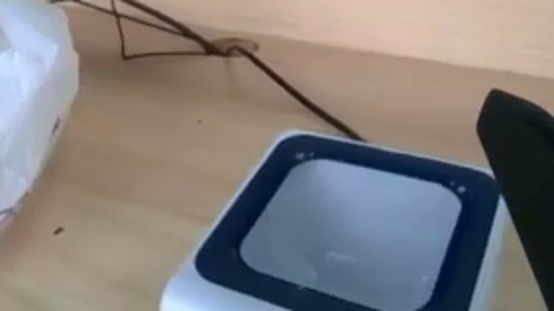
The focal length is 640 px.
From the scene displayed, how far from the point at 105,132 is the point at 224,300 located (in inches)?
10.03

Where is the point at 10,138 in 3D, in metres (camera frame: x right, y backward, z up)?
(-0.129, -0.297, 0.008)

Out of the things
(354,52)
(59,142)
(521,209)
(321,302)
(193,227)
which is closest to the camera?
(521,209)

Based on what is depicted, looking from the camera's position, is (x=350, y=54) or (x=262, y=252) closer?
(x=262, y=252)

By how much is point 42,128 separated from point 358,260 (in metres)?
0.18

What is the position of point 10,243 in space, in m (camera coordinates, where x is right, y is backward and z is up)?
(-0.141, -0.327, -0.047)

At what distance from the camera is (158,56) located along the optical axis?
1.832 feet

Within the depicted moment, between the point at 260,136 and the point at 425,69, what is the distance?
16.8cm

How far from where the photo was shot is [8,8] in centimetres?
39.1

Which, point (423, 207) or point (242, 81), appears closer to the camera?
point (423, 207)

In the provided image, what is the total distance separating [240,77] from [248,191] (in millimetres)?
272

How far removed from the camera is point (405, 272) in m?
0.22

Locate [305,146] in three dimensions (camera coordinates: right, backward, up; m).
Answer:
(0.011, -0.274, 0.004)

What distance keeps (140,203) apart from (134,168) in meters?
0.04

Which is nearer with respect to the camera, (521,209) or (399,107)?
(521,209)

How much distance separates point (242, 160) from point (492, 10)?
9.30 inches

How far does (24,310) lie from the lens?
28.5 centimetres

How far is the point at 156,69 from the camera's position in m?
0.53

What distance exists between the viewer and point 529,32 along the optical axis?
0.50 metres

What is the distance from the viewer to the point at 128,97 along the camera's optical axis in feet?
1.59

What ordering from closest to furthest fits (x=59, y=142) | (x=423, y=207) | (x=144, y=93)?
(x=423, y=207), (x=59, y=142), (x=144, y=93)

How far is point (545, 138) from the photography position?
106 millimetres

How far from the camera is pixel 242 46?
574 millimetres
